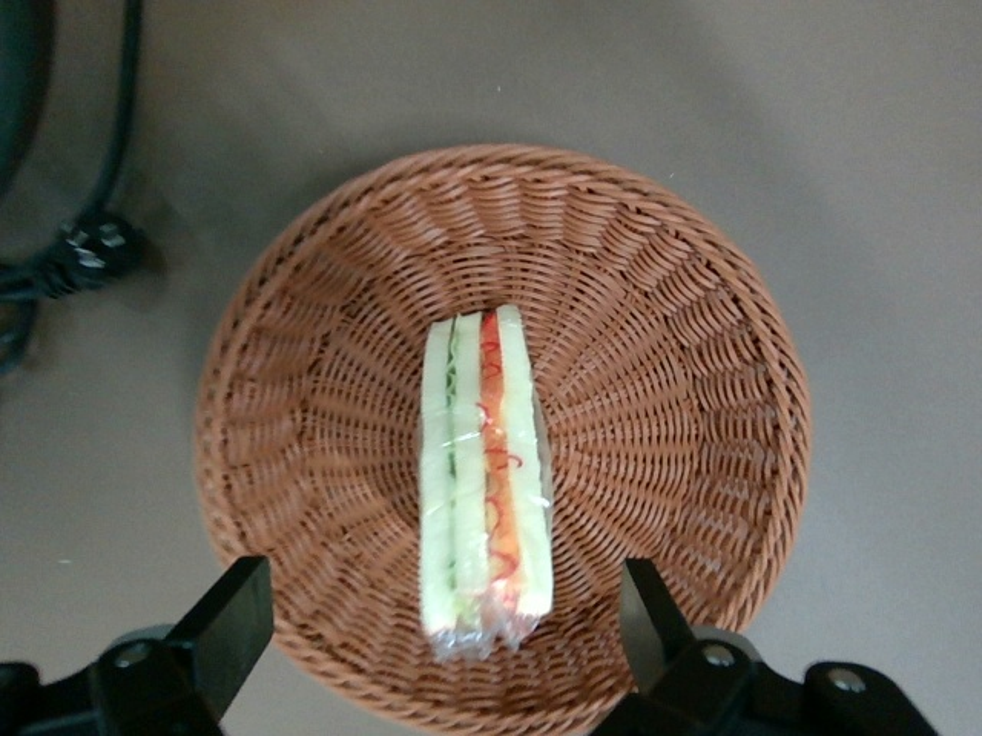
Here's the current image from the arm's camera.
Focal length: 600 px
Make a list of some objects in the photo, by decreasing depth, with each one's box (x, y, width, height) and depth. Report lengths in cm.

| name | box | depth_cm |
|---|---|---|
| brown wicker basket | [196, 146, 613, 590] | 32.0 |
| wrapped sandwich | [419, 305, 133, 354] | 21.8 |

